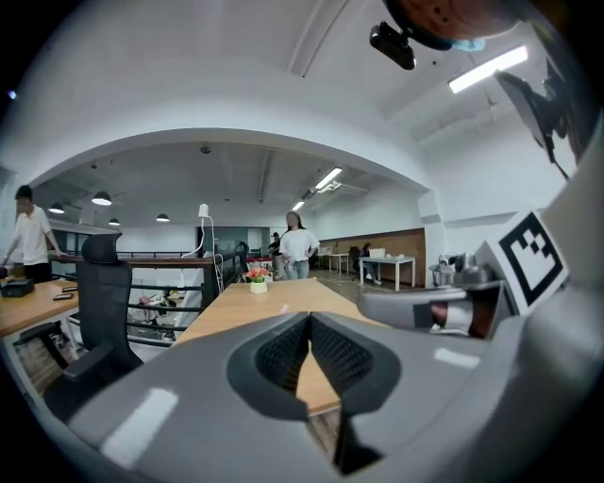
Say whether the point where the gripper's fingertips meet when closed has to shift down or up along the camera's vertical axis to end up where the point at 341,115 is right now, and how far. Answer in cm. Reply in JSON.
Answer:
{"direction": "up", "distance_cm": 166.4}

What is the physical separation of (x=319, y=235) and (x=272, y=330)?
632.7cm

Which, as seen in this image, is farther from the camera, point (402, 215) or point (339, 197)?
point (339, 197)

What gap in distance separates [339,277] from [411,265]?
2101 millimetres

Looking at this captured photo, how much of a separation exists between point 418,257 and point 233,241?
5.91 metres

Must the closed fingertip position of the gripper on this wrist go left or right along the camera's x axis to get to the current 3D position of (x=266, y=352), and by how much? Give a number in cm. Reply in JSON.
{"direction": "left", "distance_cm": 2.8}

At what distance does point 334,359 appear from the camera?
72 mm

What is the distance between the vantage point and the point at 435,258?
2.18 meters

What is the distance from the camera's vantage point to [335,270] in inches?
212.96

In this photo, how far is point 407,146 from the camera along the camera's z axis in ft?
6.38

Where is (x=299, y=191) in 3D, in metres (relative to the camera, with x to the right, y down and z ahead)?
(-0.230, -1.873, 5.113)

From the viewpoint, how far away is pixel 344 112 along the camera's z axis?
1.47 m

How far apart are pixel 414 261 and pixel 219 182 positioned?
5844 millimetres

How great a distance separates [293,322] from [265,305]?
73.6 centimetres

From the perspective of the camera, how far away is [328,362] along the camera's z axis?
76 mm

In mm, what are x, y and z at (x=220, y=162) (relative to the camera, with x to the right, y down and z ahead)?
(-2185, -2015, 3050)

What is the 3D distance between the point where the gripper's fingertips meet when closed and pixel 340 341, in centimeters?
4.1

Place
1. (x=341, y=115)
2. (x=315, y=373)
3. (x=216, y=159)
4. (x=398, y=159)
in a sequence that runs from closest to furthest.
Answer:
(x=315, y=373) < (x=341, y=115) < (x=398, y=159) < (x=216, y=159)

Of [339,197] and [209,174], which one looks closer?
[209,174]

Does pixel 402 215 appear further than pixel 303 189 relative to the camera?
No

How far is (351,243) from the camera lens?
4.62 meters

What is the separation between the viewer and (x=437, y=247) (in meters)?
2.16

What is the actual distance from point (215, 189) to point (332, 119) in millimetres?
4527

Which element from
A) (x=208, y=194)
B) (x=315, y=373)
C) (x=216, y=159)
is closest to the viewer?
(x=315, y=373)

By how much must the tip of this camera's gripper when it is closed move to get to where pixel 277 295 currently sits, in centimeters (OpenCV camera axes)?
(-19.1, 30.6, 78.2)

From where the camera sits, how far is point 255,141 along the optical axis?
1160mm

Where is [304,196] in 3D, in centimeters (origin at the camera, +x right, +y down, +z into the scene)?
(-4.8, -145.1, 449.2)
